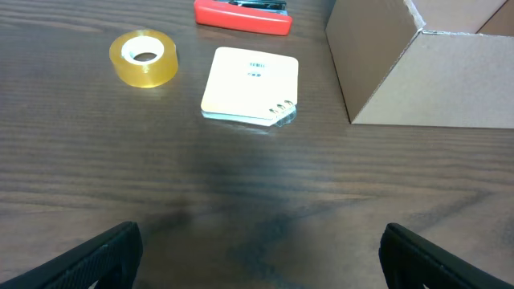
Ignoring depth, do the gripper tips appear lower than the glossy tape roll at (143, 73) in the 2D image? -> Yes
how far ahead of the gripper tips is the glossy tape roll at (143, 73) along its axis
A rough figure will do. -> 16 cm
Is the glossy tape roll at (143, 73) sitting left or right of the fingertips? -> Left
